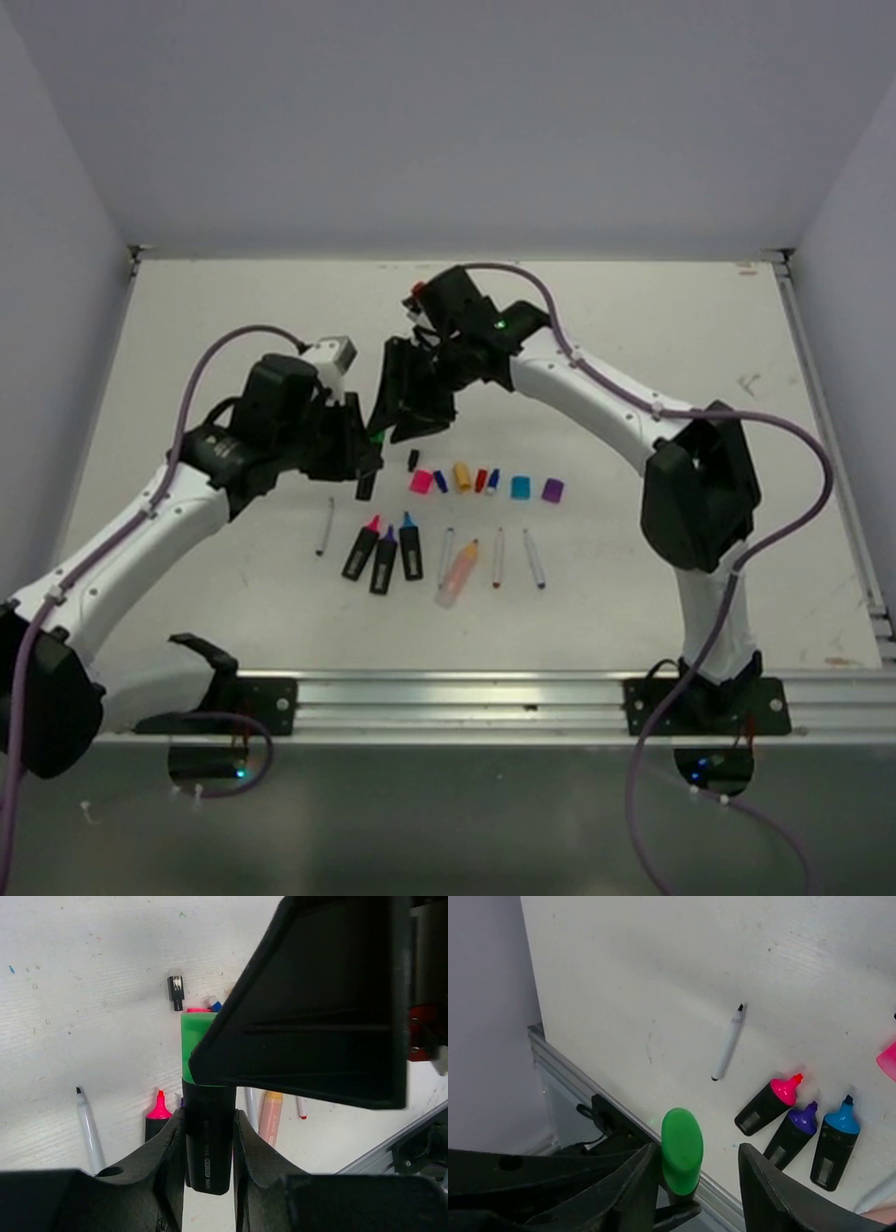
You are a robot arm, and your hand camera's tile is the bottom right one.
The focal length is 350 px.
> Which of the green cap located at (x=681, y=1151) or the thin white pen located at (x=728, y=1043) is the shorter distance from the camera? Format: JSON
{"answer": "green cap"}
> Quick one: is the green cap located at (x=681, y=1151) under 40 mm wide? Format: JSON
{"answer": true}
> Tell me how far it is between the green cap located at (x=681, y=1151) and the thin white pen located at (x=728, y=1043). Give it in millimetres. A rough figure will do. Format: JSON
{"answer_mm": 195}
